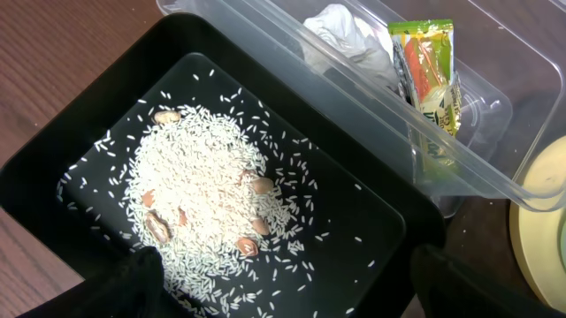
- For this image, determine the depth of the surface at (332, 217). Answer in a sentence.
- Looking through the camera, the surface at (332, 217) is about 240 mm away.
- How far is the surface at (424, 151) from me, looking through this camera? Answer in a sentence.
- The distance between the lens and the surface at (424, 151) is 180 mm.
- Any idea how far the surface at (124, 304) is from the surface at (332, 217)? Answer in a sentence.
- A straight line from the surface at (124, 304) to the surface at (332, 217) would be 185 mm long.
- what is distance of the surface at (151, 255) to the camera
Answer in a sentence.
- In camera coordinates, the surface at (151, 255) has a depth of 88 mm.
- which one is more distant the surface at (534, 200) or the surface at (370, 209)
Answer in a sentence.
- Of the surface at (534, 200) and the surface at (370, 209), the more distant from the viewpoint is the surface at (370, 209).
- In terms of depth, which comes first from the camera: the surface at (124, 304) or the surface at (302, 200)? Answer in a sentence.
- Looking at the surface at (124, 304) and the surface at (302, 200), the camera sits closer to the surface at (124, 304).
